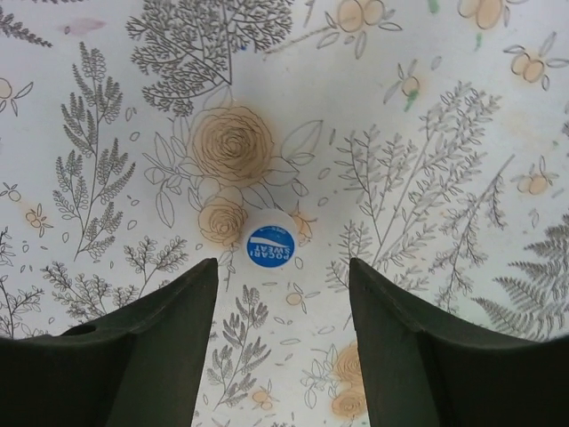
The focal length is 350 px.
Quick check: the blue label wider than 5.3 centimetres? Answer: No.
How far into the scene is the blue label, counting from the camera, in cm? A rough figure will do. Write numbers in words. Answer: Eighteen centimetres.
